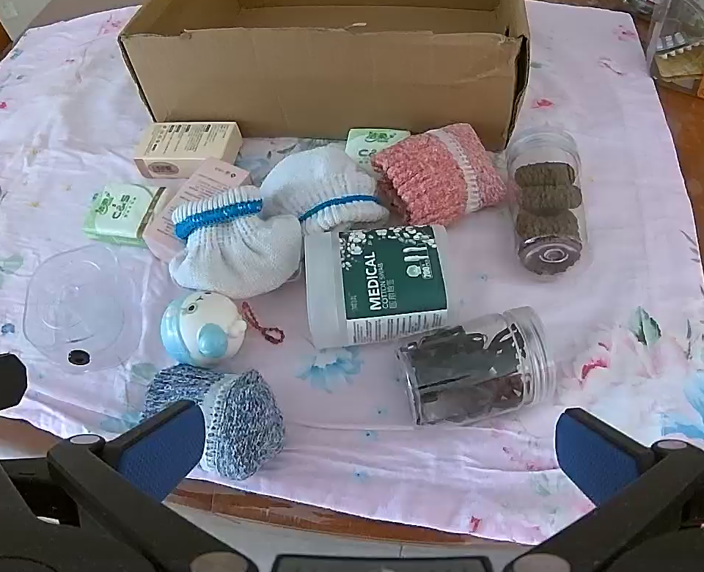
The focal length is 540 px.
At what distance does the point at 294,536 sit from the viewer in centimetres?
26.8

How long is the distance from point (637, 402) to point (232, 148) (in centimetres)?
33.2

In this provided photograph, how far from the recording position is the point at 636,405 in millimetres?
282

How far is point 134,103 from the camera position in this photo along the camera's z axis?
0.474 meters

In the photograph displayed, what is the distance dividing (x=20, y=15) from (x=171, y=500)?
216.4 centimetres

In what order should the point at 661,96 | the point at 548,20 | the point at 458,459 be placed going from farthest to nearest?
the point at 548,20 → the point at 661,96 → the point at 458,459

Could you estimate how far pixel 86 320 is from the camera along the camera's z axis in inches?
13.88

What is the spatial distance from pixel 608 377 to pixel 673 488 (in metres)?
0.247

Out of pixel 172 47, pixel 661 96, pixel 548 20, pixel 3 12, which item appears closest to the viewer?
pixel 172 47

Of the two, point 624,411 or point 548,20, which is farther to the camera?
point 548,20

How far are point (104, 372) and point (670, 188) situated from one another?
1.398 ft

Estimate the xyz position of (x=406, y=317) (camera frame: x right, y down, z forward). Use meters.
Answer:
(0.029, 0.017, 0.291)

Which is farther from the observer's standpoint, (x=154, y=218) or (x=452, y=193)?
(x=154, y=218)

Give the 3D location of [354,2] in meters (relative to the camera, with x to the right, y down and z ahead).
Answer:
(0.000, -0.296, 0.517)

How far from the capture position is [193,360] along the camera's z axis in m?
0.296

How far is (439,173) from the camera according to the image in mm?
336

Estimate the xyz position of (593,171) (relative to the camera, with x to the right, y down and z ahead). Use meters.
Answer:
(0.181, -0.086, 0.376)

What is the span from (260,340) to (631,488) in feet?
0.910

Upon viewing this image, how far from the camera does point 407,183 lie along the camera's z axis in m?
0.333

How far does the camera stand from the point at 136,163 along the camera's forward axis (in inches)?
15.78

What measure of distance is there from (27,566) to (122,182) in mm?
416

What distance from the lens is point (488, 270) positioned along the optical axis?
13.42 inches

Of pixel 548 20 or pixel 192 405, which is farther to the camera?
pixel 548 20
